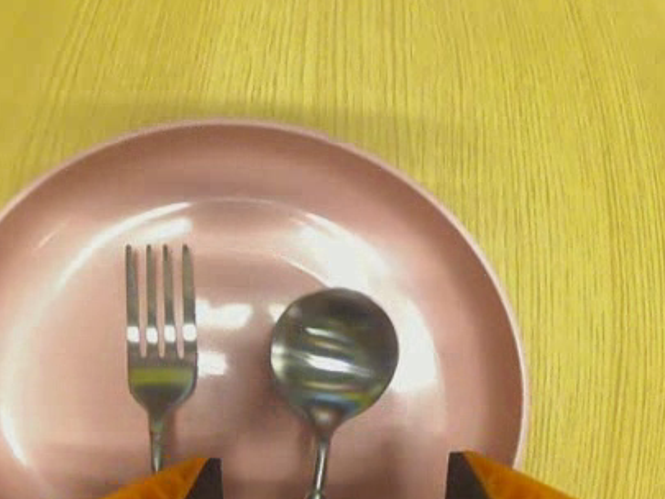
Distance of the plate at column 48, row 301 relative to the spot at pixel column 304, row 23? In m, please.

0.177

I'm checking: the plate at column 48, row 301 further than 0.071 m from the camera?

yes

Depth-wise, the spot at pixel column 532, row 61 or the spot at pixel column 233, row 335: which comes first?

spot at pixel column 233, row 335

